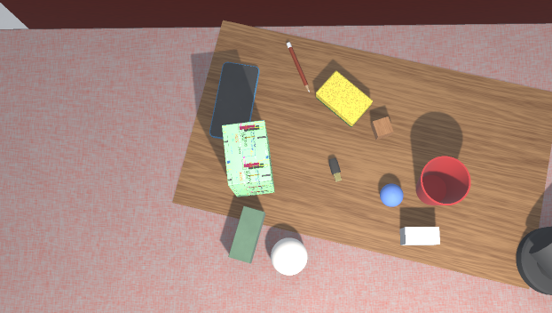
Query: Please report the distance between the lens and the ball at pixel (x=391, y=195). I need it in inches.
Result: 44 inches
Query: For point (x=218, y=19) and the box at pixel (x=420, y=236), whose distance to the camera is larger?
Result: point (x=218, y=19)
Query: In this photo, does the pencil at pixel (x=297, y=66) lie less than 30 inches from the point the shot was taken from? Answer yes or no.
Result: no
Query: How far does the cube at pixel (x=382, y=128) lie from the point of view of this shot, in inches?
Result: 46 inches
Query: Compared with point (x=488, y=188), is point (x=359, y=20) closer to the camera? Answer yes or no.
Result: no
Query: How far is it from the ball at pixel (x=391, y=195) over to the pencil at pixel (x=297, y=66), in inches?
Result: 12 inches
